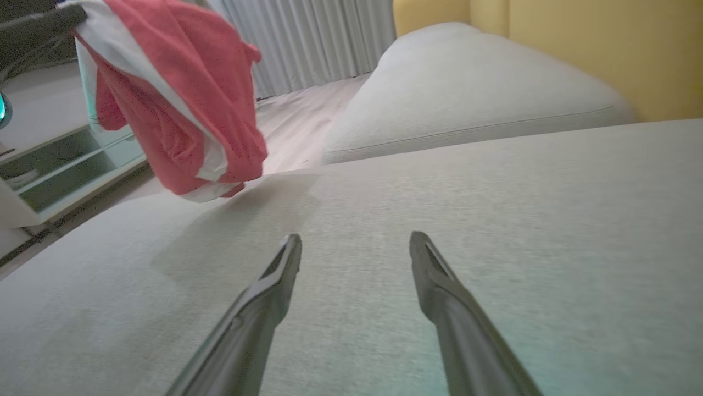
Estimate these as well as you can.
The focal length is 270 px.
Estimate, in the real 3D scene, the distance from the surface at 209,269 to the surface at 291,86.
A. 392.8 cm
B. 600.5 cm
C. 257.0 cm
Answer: A
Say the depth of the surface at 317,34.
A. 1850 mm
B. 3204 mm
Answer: B
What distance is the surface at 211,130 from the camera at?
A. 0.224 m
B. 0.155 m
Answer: A
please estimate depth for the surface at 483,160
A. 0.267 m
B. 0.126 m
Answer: A
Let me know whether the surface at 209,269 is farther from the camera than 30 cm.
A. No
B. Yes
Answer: A
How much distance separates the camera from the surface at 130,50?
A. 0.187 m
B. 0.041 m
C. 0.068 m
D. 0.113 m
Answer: A
